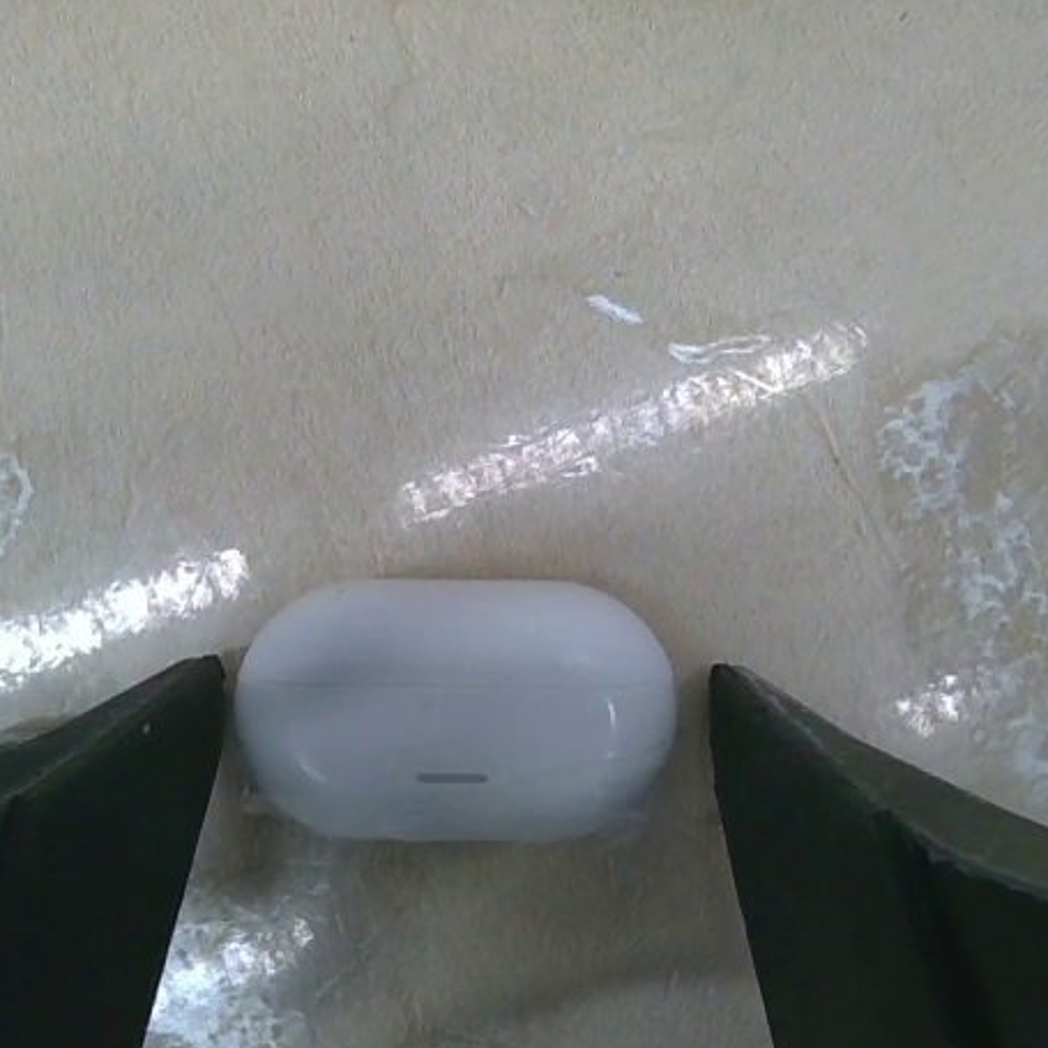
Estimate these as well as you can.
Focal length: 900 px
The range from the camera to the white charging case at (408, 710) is 13.0 cm.
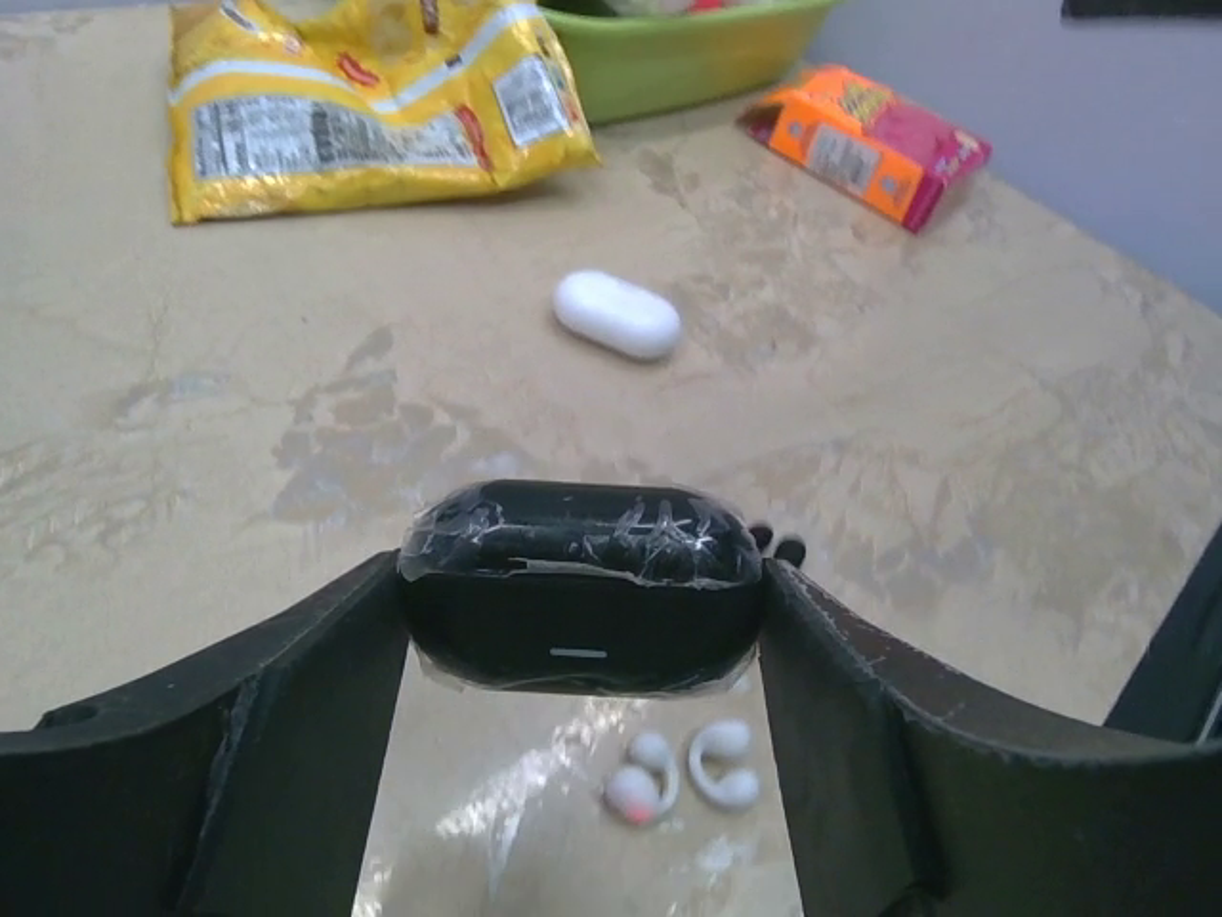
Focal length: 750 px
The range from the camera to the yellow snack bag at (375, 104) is 44.3 cm.
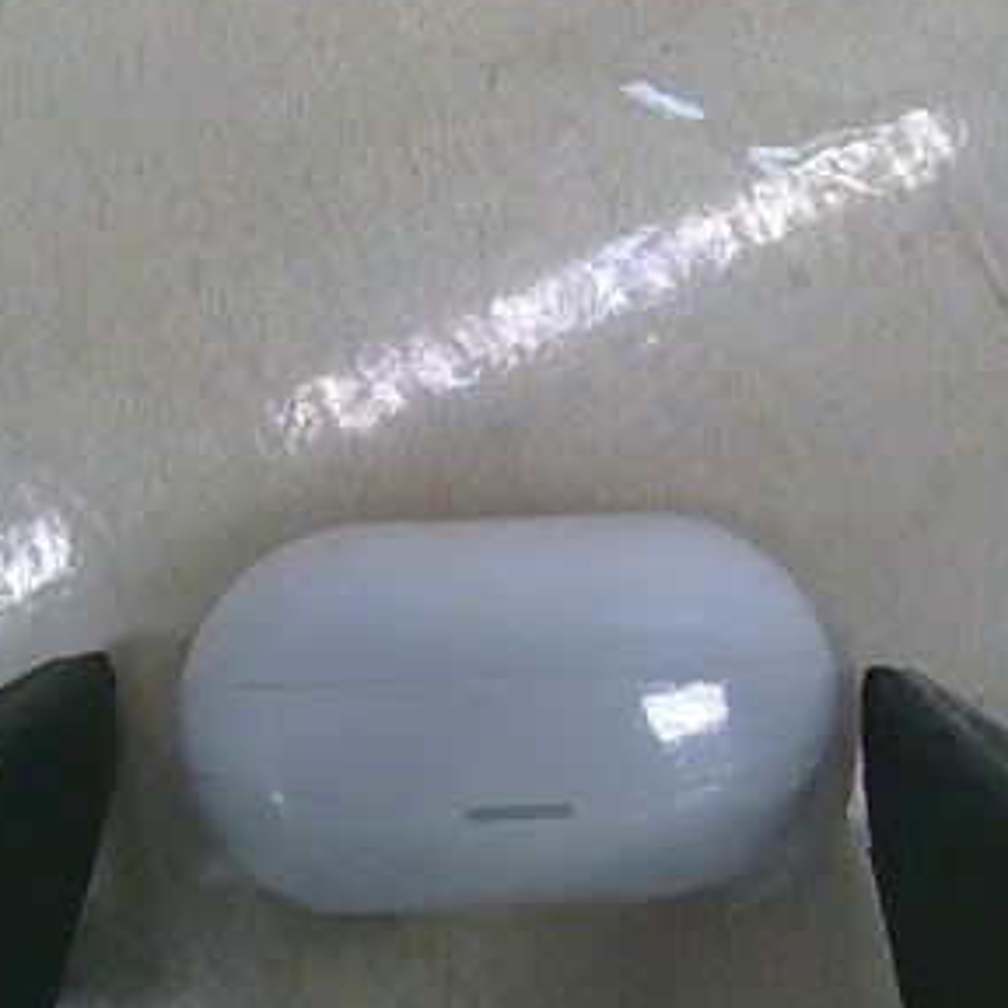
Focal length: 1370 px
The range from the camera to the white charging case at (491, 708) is 13.1 cm.
